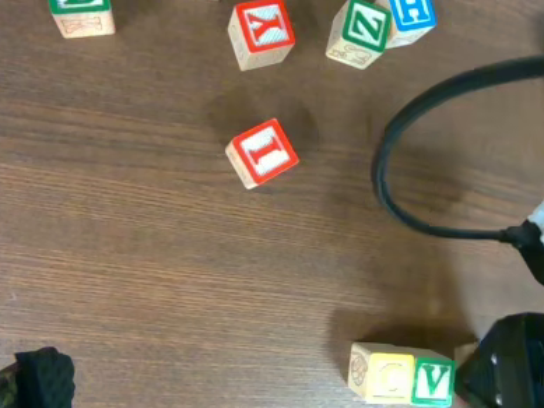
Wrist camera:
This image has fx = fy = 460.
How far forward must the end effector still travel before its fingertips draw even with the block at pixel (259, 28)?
~21.6 cm
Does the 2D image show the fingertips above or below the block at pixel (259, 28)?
below
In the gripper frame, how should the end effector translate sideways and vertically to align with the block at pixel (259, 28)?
left 2.1 cm, up 5.1 cm
